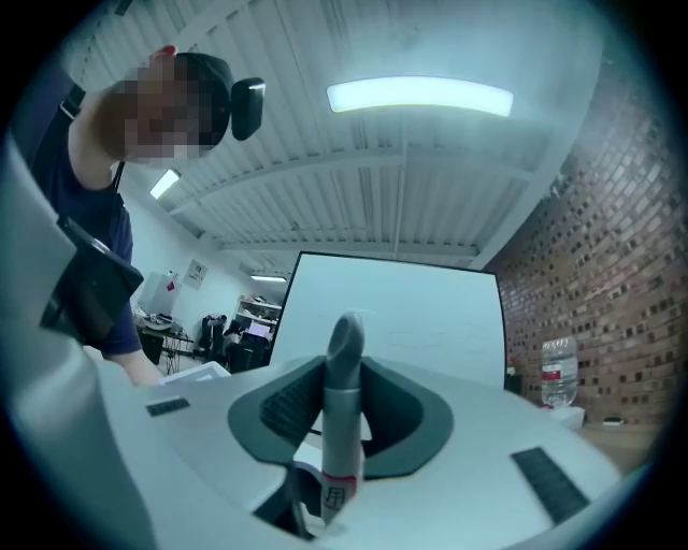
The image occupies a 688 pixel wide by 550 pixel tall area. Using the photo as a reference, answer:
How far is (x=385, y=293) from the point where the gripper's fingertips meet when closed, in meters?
0.72

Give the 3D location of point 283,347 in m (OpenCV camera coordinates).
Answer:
(-0.288, 0.366, 0.712)

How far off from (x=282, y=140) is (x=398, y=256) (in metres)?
2.30

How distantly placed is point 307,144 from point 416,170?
1.15 m

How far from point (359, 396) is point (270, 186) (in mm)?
2425

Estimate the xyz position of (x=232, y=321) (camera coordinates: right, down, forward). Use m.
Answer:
(-2.356, 1.073, 2.990)

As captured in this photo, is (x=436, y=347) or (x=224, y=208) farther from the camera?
(x=224, y=208)

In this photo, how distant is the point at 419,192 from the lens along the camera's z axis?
1.67 meters

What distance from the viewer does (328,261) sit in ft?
2.98

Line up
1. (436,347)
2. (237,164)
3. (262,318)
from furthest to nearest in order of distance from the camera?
(262,318)
(237,164)
(436,347)

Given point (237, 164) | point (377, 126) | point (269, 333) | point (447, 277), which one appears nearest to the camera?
point (447, 277)

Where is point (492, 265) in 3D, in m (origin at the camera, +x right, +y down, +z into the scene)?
(1.988, -0.076, 1.693)

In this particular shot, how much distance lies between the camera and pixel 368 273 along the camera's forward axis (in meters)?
0.85

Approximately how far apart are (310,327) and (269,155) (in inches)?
74.72

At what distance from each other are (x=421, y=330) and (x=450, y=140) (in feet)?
5.37

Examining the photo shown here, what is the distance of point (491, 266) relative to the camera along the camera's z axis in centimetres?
171.7

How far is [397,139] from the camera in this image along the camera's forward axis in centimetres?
120.2

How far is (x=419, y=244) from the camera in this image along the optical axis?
2498mm

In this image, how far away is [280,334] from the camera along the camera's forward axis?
742 mm

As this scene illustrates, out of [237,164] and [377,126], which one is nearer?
[377,126]

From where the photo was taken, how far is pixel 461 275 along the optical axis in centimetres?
78.6

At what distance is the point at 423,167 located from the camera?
54.34 inches

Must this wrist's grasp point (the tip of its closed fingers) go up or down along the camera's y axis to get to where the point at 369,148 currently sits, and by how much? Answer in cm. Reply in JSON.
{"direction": "up", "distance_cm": 125.1}

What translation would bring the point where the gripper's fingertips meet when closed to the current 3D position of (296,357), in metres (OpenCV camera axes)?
(-0.211, 0.345, 0.579)

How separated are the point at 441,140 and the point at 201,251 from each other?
4.88 meters

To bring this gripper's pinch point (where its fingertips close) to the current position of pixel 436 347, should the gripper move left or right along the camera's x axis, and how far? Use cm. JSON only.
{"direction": "right", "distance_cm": 43.7}

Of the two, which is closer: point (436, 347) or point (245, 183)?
point (436, 347)
